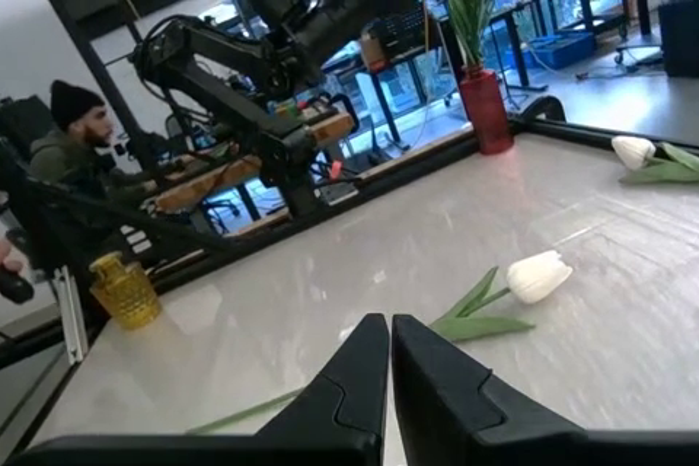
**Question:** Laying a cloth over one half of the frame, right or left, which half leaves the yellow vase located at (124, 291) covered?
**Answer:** Left

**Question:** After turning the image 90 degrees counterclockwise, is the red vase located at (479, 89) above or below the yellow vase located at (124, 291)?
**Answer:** Above

